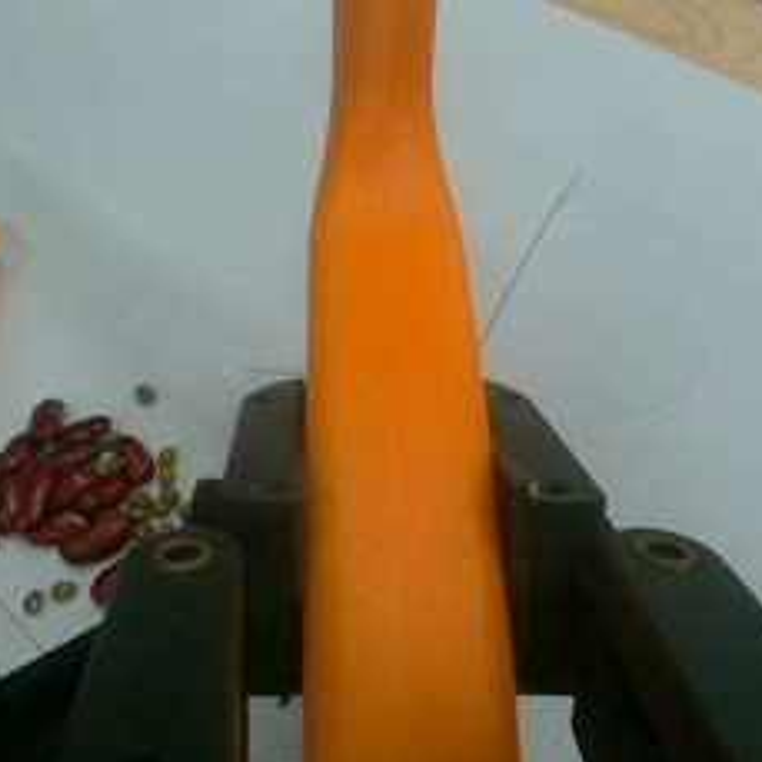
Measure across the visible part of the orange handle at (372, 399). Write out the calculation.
True size ≈ 2.2 cm
Endpoints: (311, 399), (484, 399)
Size in the image = 484 − 311 = 173 px
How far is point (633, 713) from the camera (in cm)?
6.5
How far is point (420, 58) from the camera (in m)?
0.124
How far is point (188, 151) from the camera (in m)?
0.249
